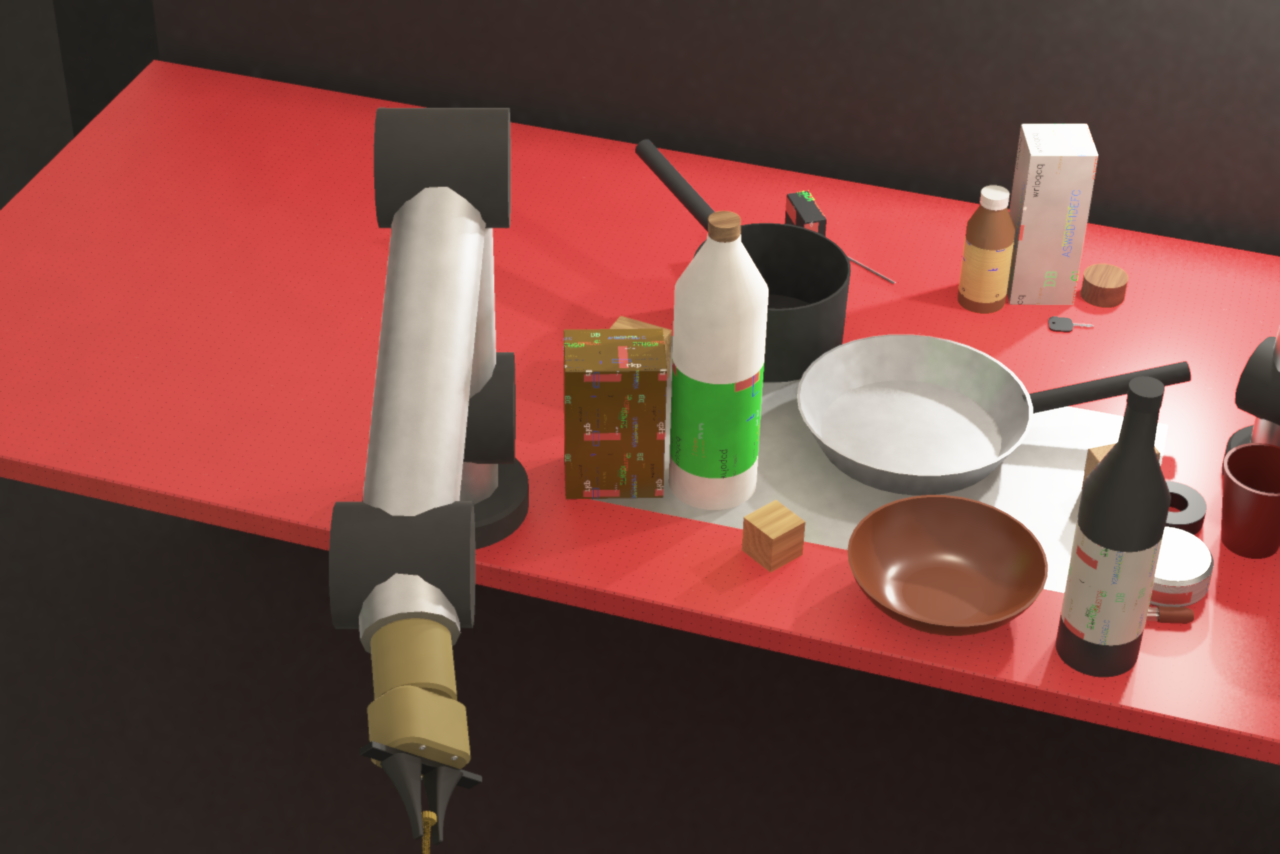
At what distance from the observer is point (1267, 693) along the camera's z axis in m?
2.040

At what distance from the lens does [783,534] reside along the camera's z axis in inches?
84.29

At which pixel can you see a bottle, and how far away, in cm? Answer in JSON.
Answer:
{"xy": [717, 371], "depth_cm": 212.9}

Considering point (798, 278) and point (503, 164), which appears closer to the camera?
point (503, 164)

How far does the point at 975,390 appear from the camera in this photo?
2.375m

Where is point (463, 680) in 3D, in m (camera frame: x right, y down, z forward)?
(-0.249, 0.357, 3.179)

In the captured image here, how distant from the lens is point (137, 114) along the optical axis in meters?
2.829

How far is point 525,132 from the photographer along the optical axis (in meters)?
2.810

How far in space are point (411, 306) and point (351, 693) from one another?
1.341 m

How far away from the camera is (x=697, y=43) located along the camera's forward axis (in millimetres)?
2723

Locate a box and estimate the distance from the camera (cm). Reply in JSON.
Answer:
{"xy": [1050, 212], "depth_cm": 245.2}

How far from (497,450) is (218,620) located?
126.9 cm

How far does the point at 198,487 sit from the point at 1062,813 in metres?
1.331

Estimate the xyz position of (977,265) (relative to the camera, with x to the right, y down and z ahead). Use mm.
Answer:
(370, -177, 2476)

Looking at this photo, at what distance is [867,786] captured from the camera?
303.0cm

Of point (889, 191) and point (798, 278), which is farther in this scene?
point (889, 191)

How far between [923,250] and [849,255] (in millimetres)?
88

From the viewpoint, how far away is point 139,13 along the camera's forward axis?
3876mm

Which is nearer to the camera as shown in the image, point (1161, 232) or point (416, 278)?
point (416, 278)
